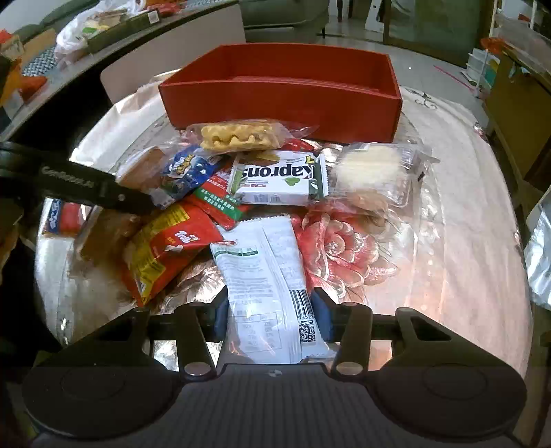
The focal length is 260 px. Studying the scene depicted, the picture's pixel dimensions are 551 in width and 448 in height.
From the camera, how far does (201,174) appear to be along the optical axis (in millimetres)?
215

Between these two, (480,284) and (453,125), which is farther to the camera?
(453,125)

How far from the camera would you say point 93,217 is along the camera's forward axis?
14.7 cm

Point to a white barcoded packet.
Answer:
(265, 275)

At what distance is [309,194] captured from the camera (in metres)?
0.202

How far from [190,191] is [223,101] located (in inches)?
4.86

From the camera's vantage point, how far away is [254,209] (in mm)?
224

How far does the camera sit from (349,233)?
21.2cm

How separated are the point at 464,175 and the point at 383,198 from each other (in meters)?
0.159

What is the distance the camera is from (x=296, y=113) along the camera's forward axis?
251 millimetres

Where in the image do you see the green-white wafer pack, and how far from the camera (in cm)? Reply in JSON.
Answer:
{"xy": [279, 182], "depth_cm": 20.7}

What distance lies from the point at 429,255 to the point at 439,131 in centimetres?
20.6

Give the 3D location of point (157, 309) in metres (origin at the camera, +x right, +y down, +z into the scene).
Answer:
(-0.095, 0.061, 0.187)

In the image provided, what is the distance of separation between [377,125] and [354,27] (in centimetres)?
224.2

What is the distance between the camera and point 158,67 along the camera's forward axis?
0.431 m

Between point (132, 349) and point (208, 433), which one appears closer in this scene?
point (208, 433)

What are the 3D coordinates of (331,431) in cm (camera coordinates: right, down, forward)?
(1.0, 3.7, 3.6)

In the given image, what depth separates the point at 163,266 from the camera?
7.19 inches

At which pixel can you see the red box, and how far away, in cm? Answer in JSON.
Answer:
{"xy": [285, 100], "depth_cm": 24.0}

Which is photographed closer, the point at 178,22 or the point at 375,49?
the point at 178,22
